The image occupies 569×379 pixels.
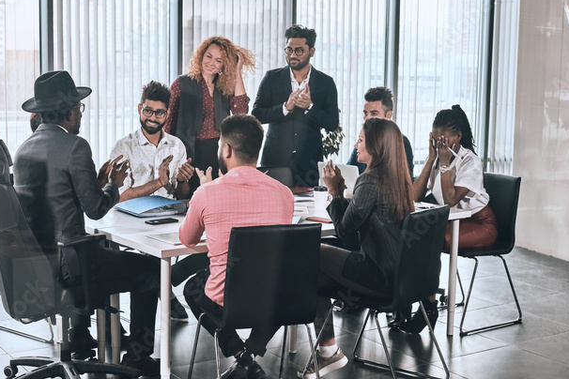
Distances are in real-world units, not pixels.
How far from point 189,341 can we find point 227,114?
163 cm

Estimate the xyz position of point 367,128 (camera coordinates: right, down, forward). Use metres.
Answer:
(0.39, -0.29, 3.94)

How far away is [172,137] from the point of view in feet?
16.5

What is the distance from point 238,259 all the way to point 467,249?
2313 millimetres

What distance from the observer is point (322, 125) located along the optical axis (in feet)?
19.2

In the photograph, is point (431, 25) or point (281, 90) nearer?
point (281, 90)

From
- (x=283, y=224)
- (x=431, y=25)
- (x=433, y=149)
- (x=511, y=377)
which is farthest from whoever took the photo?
(x=431, y=25)

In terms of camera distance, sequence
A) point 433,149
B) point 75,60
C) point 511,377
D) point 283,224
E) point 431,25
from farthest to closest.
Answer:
1. point 431,25
2. point 75,60
3. point 433,149
4. point 511,377
5. point 283,224

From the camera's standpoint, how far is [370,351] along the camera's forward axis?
4.73 meters

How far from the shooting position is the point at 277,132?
19.4 ft

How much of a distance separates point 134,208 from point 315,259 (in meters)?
1.26

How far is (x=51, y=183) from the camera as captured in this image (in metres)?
3.73

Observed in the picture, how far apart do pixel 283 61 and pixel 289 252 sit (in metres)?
4.42

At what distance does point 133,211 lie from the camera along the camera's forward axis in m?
4.35

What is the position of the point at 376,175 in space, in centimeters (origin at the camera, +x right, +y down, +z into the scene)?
(43, -6, 389)

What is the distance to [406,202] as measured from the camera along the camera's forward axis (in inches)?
155

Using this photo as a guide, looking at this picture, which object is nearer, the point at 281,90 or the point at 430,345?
the point at 430,345

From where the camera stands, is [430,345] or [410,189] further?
[430,345]

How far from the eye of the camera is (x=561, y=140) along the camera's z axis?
7245mm

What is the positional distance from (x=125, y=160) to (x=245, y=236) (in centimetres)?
112

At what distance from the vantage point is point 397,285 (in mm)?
3892

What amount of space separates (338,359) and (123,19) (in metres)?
3.66

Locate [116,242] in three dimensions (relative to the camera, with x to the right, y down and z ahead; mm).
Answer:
(-828, 262, 4011)
